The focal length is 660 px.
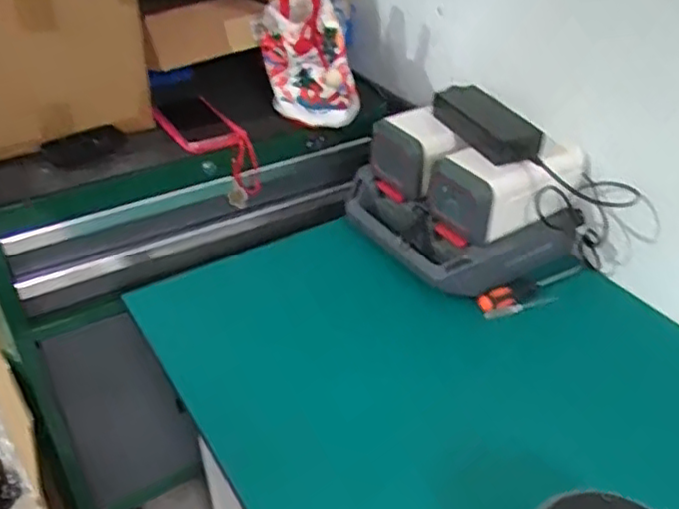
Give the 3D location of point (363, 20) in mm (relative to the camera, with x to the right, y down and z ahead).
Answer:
(47, -453, 1270)

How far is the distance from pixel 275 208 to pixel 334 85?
0.711 feet

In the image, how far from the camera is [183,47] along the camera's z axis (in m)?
1.063

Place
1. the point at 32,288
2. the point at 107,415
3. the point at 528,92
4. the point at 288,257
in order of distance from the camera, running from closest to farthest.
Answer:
the point at 32,288 < the point at 288,257 < the point at 107,415 < the point at 528,92

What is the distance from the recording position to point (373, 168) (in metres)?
0.972

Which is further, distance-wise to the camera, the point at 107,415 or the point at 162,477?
the point at 162,477

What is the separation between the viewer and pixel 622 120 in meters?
1.275

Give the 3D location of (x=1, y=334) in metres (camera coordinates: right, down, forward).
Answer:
(-0.559, 0.133, 1.087)

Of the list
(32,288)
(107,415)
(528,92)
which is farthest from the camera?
(528,92)

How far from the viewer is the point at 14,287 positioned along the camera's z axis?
88.9 cm

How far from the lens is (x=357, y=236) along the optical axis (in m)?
1.011

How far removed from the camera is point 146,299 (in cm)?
96.2

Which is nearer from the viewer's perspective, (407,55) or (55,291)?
(55,291)

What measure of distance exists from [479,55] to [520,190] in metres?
0.480

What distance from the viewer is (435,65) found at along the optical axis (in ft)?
3.870

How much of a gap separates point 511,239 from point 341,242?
0.262 meters

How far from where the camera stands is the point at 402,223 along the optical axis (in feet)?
3.177

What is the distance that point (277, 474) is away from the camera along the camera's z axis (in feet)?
3.500

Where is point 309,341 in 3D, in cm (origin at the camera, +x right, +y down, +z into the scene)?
(-4.9, 14.1, 105.9)

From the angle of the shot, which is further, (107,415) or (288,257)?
(107,415)

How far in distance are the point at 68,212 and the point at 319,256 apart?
36.3 centimetres

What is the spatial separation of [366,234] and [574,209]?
0.982 feet

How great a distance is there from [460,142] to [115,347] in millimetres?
619
